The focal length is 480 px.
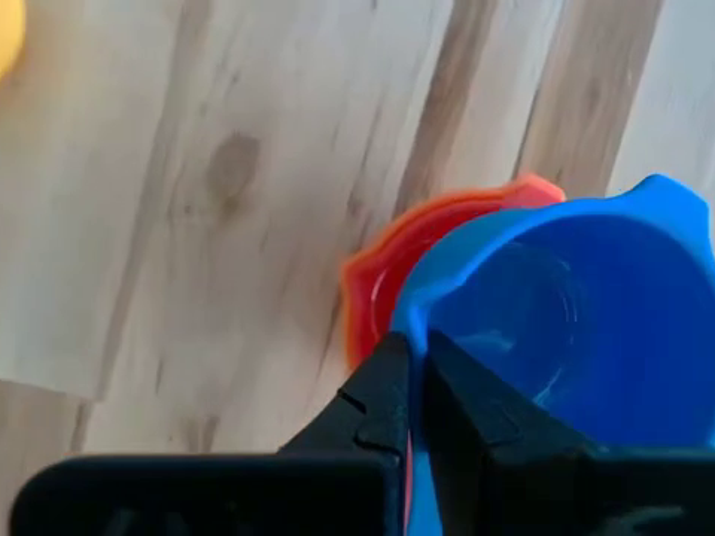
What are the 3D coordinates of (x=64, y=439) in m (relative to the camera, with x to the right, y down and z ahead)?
(-0.114, 0.067, 0.189)

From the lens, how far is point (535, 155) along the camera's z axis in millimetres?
203

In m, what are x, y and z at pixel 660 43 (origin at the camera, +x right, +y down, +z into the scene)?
(0.133, -0.098, 0.206)

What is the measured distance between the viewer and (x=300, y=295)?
0.196 meters

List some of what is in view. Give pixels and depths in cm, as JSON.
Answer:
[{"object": "red cup", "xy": [382, 291], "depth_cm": 14.3}]

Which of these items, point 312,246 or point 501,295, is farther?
point 312,246

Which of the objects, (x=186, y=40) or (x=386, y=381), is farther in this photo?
(x=186, y=40)

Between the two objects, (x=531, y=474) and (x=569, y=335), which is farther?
(x=569, y=335)

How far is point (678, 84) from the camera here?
20.8 centimetres

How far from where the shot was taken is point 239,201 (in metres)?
0.190

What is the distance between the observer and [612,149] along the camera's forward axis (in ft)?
0.678

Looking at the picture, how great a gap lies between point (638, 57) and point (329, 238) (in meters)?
0.156

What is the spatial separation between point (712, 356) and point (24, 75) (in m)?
0.237

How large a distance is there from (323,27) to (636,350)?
6.28 inches

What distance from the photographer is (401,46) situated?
0.193 metres

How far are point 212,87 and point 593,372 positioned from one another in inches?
6.60

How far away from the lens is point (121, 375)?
0.622ft

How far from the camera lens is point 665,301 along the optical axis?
0.123 metres
